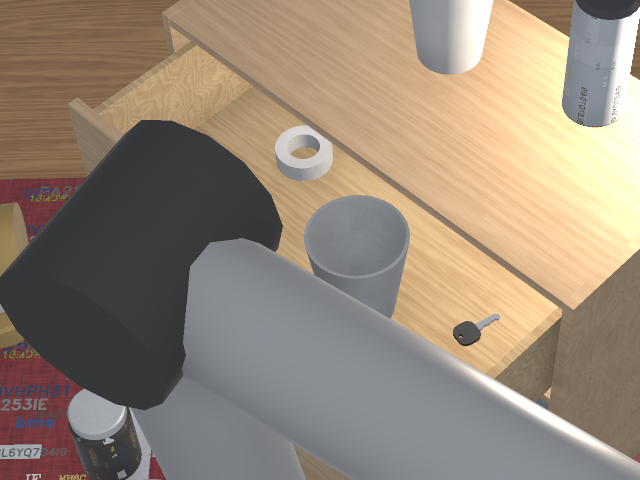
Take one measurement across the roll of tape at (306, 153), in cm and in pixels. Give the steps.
Actual size ≈ 5.5 cm
Opposite edges: (275, 153), (332, 153)
Size in pixels = 332 − 275 = 57 px
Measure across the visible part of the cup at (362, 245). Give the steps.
Actual size ≈ 9.2 cm
Opposite edges: (311, 216), (403, 268)
Size in pixels = √((403 − 311)² + (268 − 216)²) = 106 px
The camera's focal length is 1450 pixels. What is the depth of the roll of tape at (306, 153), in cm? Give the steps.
Distance = focal length × actual size ÷ size in pixels = 1450 × 5.5 ÷ 57 = 139.9 cm
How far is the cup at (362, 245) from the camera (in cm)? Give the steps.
Distance = focal length × actual size ÷ size in pixels = 1450 × 9.2 ÷ 106 = 125.8 cm
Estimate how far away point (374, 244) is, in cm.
129.5
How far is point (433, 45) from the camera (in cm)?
126.4
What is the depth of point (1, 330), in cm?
164.0
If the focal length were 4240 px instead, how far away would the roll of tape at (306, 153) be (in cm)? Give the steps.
Distance = focal length × actual size ÷ size in pixels = 4240 × 5.5 ÷ 57 = 409.1 cm
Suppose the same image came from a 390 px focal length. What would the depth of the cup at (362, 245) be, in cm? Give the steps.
Distance = focal length × actual size ÷ size in pixels = 390 × 9.2 ÷ 106 = 33.8 cm
